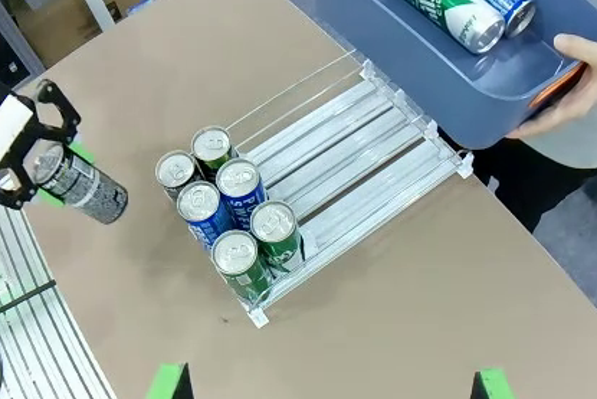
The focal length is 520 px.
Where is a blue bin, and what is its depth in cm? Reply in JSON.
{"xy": [478, 98], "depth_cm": 43.3}
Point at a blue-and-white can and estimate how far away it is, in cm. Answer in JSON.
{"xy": [200, 206], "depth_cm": 58.3}
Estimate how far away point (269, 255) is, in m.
0.61
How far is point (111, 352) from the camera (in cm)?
66.7
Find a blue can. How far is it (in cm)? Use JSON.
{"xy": [514, 5], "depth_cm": 47.4}
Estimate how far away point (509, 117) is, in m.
0.44
